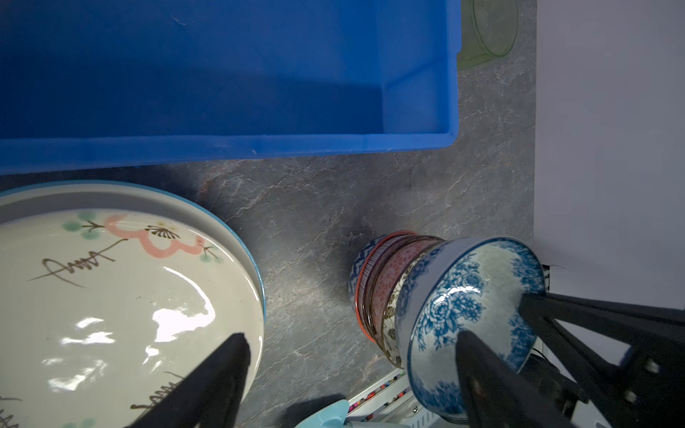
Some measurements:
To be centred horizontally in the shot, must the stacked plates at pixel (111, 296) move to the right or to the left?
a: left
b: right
b
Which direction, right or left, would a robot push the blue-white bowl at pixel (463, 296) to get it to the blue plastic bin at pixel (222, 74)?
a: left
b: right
a
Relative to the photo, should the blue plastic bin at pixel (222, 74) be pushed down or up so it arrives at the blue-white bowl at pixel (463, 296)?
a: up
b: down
b
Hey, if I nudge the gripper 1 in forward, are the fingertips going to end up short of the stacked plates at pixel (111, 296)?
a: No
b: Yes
b
